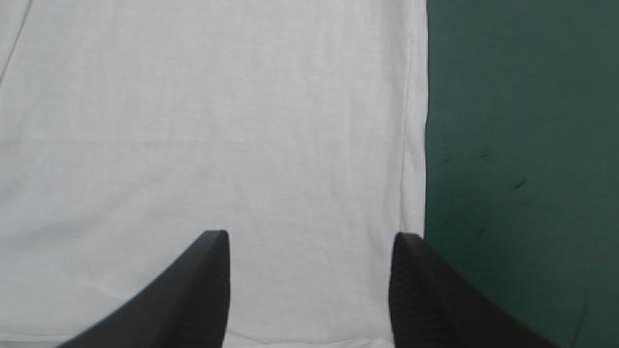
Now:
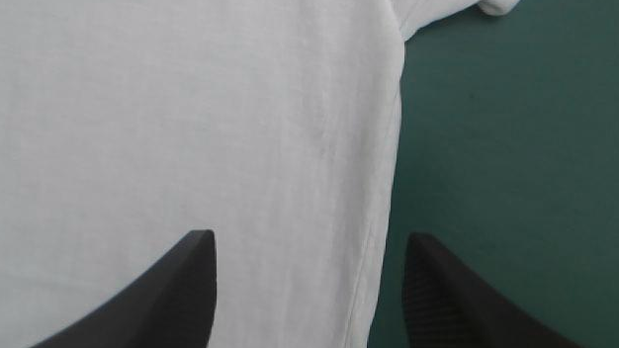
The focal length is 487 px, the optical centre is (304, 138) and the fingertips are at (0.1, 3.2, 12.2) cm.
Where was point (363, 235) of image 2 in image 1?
[406, 44]
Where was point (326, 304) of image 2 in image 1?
[383, 116]
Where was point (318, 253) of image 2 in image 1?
[370, 74]
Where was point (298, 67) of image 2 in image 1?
out of view
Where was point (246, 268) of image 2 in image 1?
[310, 99]
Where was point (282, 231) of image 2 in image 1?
[336, 63]
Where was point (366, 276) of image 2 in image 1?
[413, 79]
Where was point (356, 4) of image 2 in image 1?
out of view
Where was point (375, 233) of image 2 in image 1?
[416, 39]
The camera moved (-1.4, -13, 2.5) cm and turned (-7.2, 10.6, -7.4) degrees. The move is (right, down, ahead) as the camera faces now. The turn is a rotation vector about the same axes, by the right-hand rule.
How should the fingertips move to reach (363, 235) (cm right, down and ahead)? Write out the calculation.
In image 1: (406, 44)
Lens distortion: small
With the camera's turn undone = (406, 44) rotated by (7.2, -10.6, 7.4) degrees = (332, -10)
Disparity in y = -10 − 235 = -245 px
Pixels from centre = -10 − 138 = -148 px
Depth = (focal length × move down − pixels from centre × move ahead) ÷ disparity = (487 × (-13) − (-148) × 2.5) ÷ (-245) = (-6331 − (-370)) ÷ (-245) = -5961 ÷ (-245) = 24.3 cm
Right of the camera = (x − centre x) × depth ÷ focal length = (363 − 304) × 24.3 ÷ 487 = 2.9 cm
Down from the camera = (y − centre y) × depth ÷ focal length = (235 − 138) × 24.3 ÷ 487 = 4.8 cm
From the fingertips = (right, down, depth) − fingertips = (2.9, 4.8, 24.3) − (0.1, 3.2, 12.2) = (2.8, 1.6, 12.1) cm
Between the fingers? no
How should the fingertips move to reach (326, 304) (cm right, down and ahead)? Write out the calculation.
In image 1: (383, 116)
Lens distortion: small
With the camera's turn undone = (383, 116) rotated by (7.2, -10.6, 7.4) degrees = (299, 59)
Disparity in y = 59 − 304 = -245 px
Pixels from centre = 59 − 138 = -79 px
Depth = (focal length × move down − pixels from centre × move ahead) ÷ disparity = (487 × (-13) − (-79) × 2.5) ÷ (-245) = (-6331 − (-197.5)) ÷ (-245) = -6133.5 ÷ (-245) = 25.0 cm
Right of the camera = (x − centre x) × depth ÷ focal length = (326 − 304) × 25.0 ÷ 487 = 1.1 cm
Down from the camera = (y − centre y) × depth ÷ focal length = (304 − 138) × 25.0 ÷ 487 = 8.5 cm
From the fingertips = (right, down, depth) − fingertips = (1.1, 8.5, 25.0) − (0.1, 3.2, 12.2) = (1.0, 5.3, 12.8) cm
Between the fingers? no
